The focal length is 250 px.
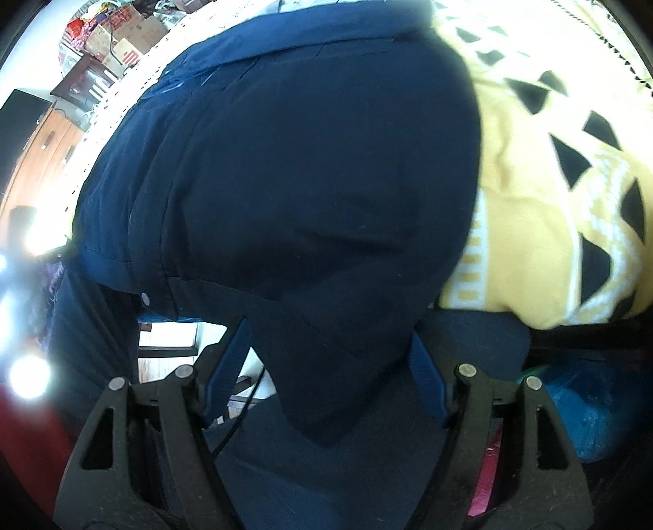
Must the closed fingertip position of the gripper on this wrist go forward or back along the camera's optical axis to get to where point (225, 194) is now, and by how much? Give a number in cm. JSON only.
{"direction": "forward", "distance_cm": 3.3}

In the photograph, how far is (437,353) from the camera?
3.22 inches

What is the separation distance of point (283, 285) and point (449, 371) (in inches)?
4.12

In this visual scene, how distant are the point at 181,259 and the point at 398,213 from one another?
0.161 meters

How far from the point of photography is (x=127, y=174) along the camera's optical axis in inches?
8.11

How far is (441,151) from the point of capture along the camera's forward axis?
4.75 inches

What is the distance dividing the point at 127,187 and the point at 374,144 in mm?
251

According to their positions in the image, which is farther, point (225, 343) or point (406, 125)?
point (406, 125)

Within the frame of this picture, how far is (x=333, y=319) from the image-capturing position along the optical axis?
0.129 meters

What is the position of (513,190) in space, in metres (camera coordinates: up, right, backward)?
(0.045, 0.114, -0.116)

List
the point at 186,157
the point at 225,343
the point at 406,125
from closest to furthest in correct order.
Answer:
the point at 225,343
the point at 406,125
the point at 186,157

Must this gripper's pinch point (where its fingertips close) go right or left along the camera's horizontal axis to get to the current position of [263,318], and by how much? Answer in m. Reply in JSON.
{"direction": "left", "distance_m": 0.039}

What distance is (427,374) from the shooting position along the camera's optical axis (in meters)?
0.080

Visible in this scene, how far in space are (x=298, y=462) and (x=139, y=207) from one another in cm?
24.8

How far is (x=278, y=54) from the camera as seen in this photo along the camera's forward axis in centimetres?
20.1

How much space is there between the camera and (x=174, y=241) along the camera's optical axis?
0.175 metres

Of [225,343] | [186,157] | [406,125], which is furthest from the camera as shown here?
[186,157]

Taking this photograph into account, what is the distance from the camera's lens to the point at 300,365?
0.446 feet

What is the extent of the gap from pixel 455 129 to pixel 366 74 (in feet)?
0.264

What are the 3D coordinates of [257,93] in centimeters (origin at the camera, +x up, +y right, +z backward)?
(14.6, -5.7, -17.2)

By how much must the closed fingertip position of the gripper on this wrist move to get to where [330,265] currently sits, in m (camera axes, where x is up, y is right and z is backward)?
(0.037, 0.002, -0.008)

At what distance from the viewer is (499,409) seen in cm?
5.8

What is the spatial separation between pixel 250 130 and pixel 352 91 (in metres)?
0.079

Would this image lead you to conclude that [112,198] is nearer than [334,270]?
No

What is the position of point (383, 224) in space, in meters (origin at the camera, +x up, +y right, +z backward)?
(0.021, 0.030, -0.125)

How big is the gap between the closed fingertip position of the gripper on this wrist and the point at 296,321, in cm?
2.1
